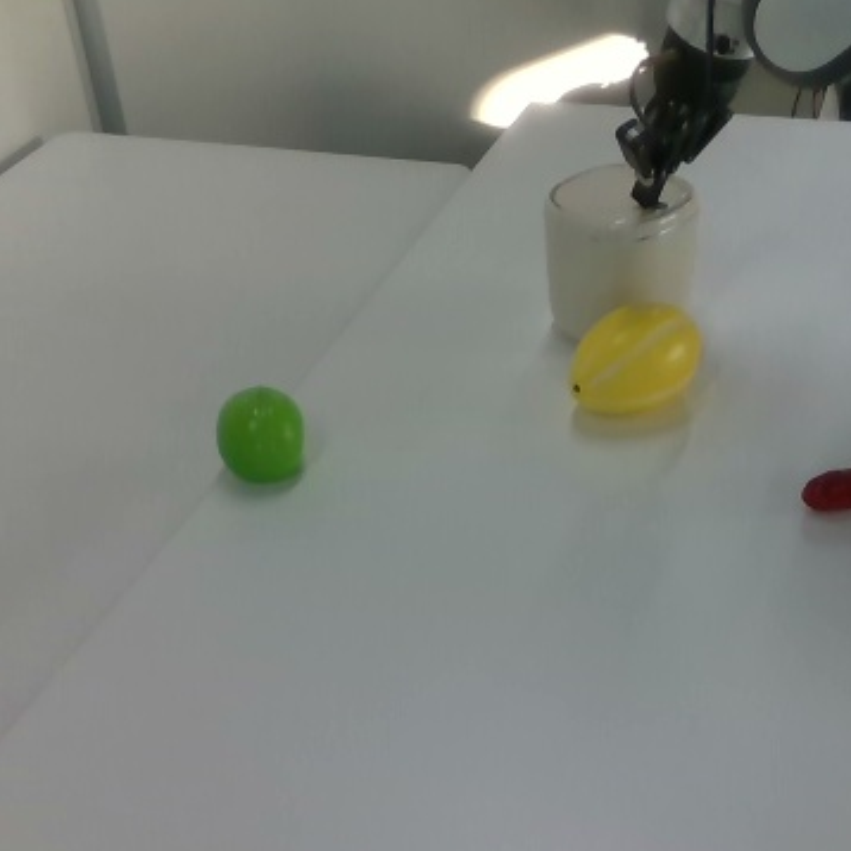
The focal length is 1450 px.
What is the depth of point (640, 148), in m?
1.232
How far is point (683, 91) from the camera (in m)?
1.201
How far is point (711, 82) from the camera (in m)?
1.189
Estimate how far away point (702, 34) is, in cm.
115.4
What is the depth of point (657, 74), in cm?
121.5
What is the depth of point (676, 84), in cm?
120.1
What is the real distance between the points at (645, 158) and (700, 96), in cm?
7.5
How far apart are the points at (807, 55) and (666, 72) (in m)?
0.200
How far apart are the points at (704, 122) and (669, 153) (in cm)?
4.0
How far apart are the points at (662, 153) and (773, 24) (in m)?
0.254
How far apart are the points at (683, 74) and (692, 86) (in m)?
0.013
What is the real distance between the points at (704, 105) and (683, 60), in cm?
4.3
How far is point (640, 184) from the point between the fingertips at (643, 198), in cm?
2.6
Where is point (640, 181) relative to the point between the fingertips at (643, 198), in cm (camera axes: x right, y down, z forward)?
-0.6, -1.0, -2.6
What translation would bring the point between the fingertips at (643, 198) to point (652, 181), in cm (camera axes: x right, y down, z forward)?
0.5, -0.9, -2.8
